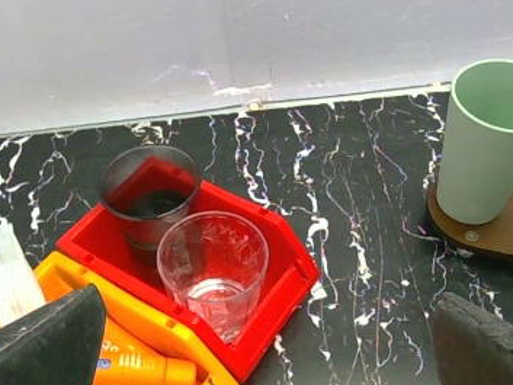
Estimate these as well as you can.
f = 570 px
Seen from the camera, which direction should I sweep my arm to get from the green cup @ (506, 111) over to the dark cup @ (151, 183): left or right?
Left.

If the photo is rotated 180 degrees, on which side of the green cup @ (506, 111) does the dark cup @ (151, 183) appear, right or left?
Right.

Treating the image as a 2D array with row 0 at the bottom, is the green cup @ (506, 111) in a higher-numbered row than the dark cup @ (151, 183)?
Yes.

